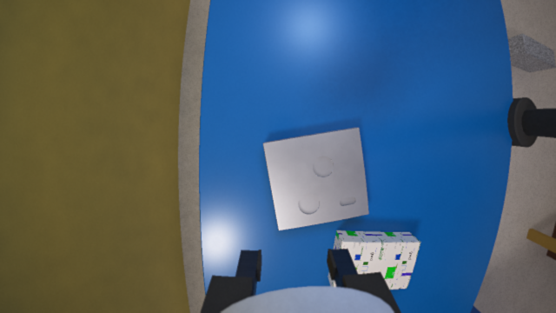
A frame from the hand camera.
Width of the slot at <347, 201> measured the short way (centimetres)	1.0 cm
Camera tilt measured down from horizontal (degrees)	84°
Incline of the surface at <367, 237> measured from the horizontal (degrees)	90°
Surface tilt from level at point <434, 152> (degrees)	0°
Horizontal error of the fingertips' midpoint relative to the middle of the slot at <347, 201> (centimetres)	7.7 cm
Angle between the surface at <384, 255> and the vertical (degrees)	90°
